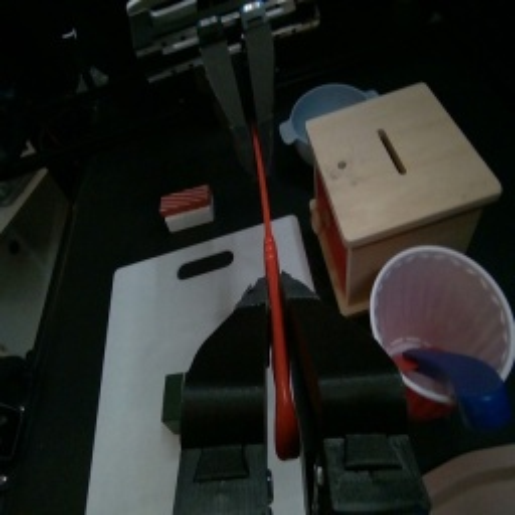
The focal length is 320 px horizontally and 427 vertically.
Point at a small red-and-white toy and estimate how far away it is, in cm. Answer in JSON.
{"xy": [186, 202], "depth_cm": 46.6}
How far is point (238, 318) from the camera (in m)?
0.100
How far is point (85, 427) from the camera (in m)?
0.350
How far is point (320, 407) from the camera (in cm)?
7.3
